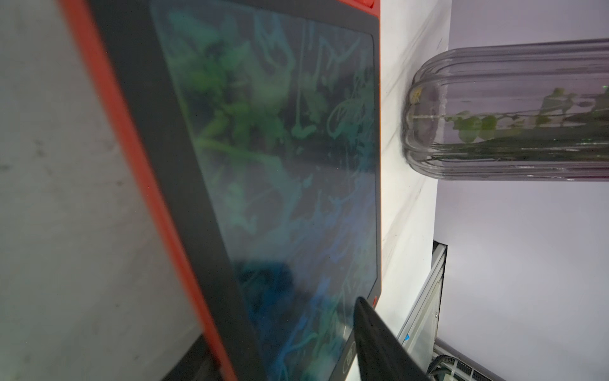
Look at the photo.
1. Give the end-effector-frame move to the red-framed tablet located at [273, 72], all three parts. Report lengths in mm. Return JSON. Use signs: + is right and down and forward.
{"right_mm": -8, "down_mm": -88, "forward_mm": 11}
